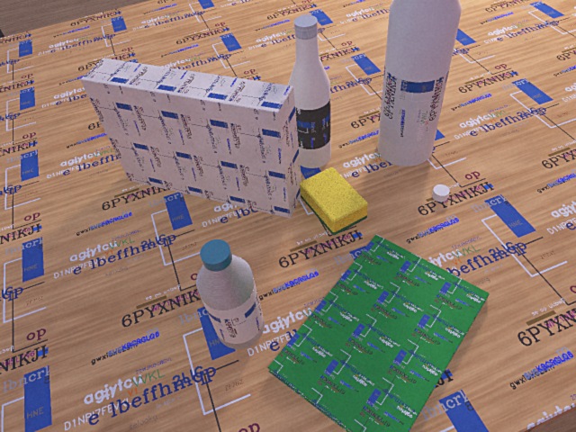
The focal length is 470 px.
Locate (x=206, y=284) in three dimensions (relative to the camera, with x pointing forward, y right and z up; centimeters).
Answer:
(47.5, -8.3, -7.0)

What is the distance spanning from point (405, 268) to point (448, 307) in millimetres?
72

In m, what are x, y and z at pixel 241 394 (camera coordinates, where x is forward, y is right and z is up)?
(0.527, -0.052, -0.201)

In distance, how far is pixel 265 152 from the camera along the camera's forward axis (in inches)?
23.55

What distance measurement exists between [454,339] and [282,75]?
0.61 meters

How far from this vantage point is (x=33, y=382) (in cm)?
55.6

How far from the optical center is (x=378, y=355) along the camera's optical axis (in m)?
0.53

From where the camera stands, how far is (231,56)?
986 mm

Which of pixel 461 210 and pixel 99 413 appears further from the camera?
pixel 461 210

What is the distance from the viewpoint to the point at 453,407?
50.0 cm

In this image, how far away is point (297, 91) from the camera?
2.124ft

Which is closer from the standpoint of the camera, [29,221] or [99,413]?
[99,413]

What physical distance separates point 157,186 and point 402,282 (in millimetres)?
409

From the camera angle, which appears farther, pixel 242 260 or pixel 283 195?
pixel 283 195

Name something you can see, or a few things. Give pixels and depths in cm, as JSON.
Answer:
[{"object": "bottle", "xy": [310, 95], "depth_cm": 64.5}, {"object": "sponge", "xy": [333, 201], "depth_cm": 65.9}, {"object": "cap", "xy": [440, 193], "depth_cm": 67.8}]

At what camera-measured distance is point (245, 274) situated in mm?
485

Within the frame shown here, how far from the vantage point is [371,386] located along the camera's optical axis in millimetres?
509

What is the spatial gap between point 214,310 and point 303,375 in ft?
0.42
